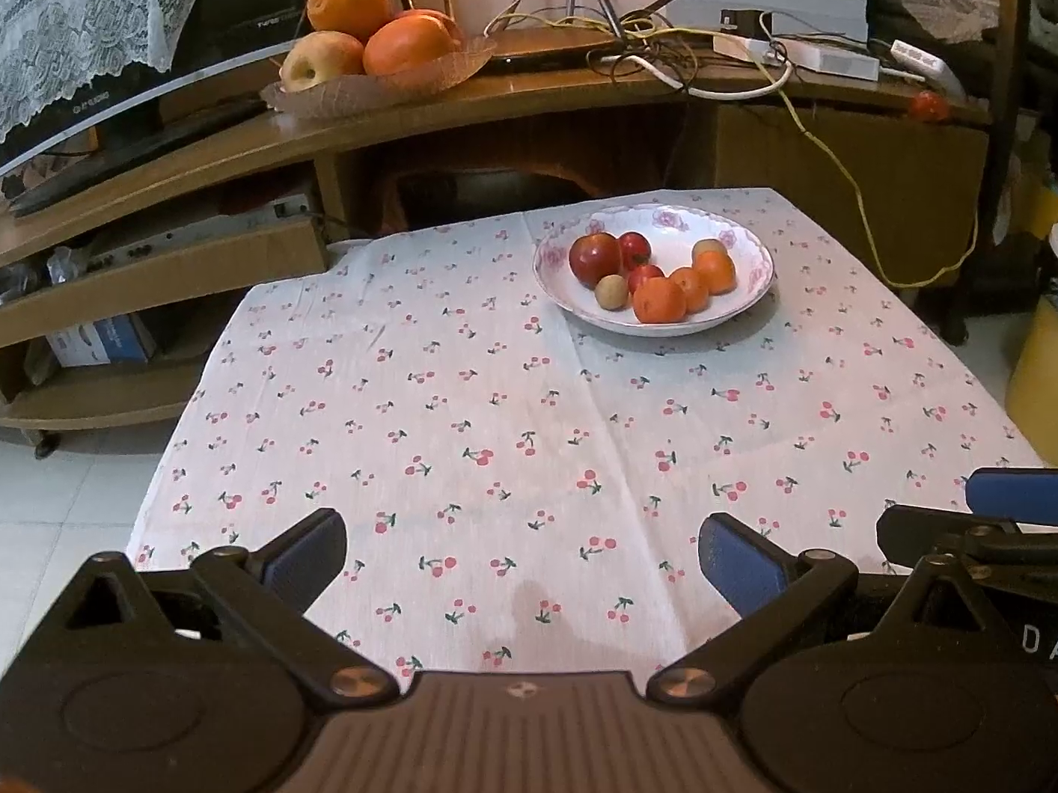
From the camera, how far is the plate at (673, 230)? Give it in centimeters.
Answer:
46.3 cm.
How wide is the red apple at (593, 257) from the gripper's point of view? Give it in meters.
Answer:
0.041 m.
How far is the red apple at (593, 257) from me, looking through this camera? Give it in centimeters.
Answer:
40.6 cm.
